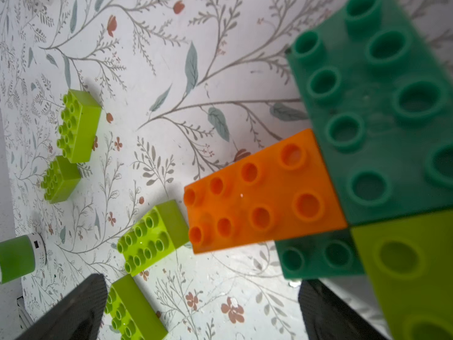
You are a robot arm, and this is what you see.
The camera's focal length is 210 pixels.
Input: If the lime green brick located at column 429, row 256 and the orange brick located at column 269, row 198 swapped places, which one would move rightward in the picture, the lime green brick located at column 429, row 256 or the orange brick located at column 269, row 198?
Output: the orange brick
Input: Shifting the orange brick located at column 269, row 198 which way, right or left in the camera view, would widen the horizontal gap between it and the lime green brick located at column 429, row 256?
Output: left
Input: Of the lime green brick located at column 429, row 256 and the orange brick located at column 269, row 198, is the lime green brick located at column 429, row 256 the one that isn't nearer the camera?
Output: no
